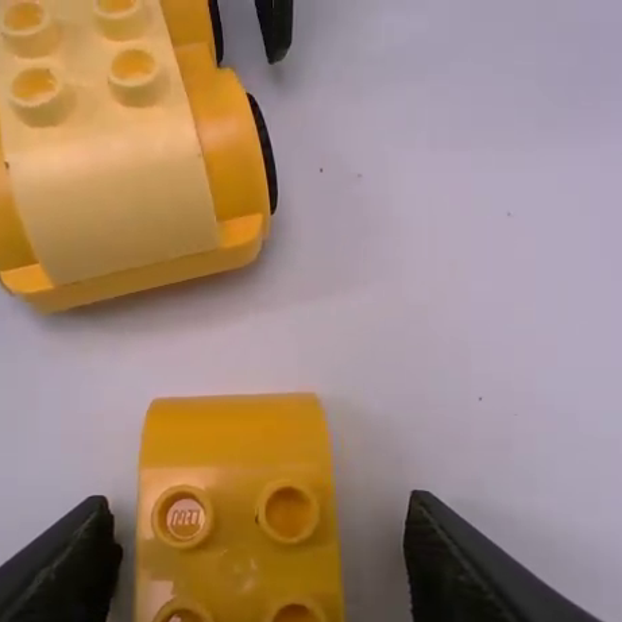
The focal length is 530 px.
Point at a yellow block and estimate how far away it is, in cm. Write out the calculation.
Pixel: (238, 539)
Opposite edges: (136, 520), (336, 520)
Apparent size = 336 − 136 = 200 px
True size ≈ 3.0 cm
Depth = focal length × true size ÷ apparent size = 530 × 3.0 ÷ 200 = 8.0 cm
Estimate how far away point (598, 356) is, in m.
0.11
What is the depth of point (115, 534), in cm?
10.1
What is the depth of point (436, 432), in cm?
10.8
